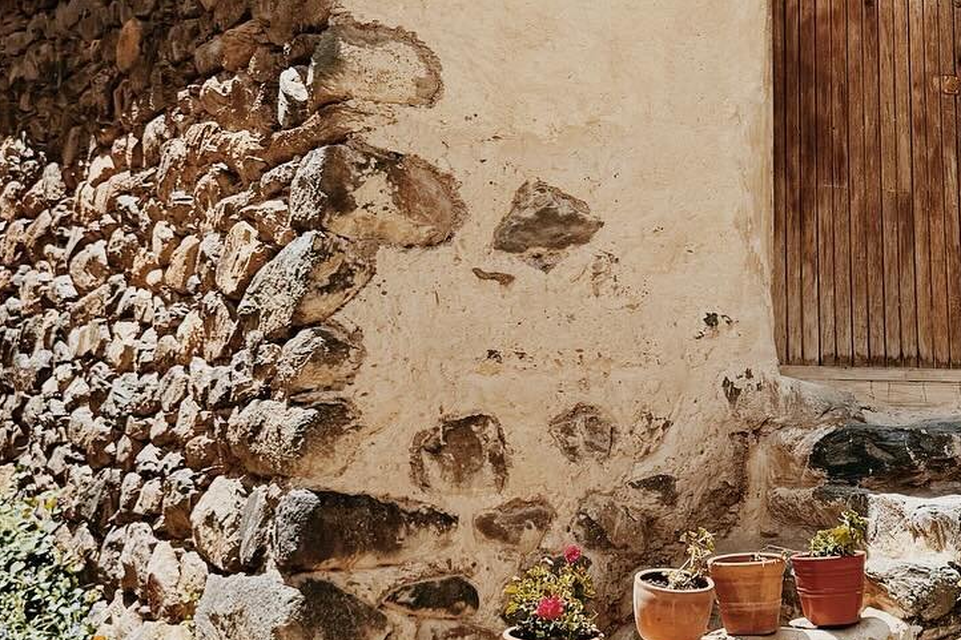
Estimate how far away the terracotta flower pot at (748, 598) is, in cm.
403.5
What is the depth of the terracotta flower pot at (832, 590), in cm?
410.2
